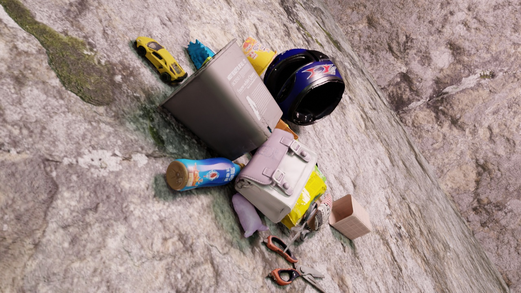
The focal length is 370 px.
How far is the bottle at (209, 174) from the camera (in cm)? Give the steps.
Endpoints: (165, 175), (239, 172)
Actual size ≈ 16.5 cm
Apparent size = √((239 − 165)² + (175 − 172)²) = 74 px
Distance = focal length × actual size / apparent size = 370 × 16.5 / 74 = 82.5 cm
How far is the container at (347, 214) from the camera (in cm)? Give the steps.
Endpoints: (338, 198), (358, 237)
Actual size ≈ 13.7 cm
Apparent size = √((358 − 338)² + (237 − 198)²) = 44 px
Distance = focal length × actual size / apparent size = 370 × 13.7 / 44 = 115.2 cm
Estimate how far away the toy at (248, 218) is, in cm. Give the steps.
Endpoints: (236, 193), (252, 234)
Actual size ≈ 10.2 cm
Apparent size = √((252 − 236)² + (234 − 193)²) = 44 px
Distance = focal length × actual size / apparent size = 370 × 10.2 / 44 = 85.8 cm
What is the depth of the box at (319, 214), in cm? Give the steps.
Endpoints: (331, 196), (309, 228)
Actual size ≈ 11.4 cm
Apparent size = √((331 − 309)² + (228 − 196)²) = 39 px
Distance = focal length × actual size / apparent size = 370 × 11.4 / 39 = 108.2 cm
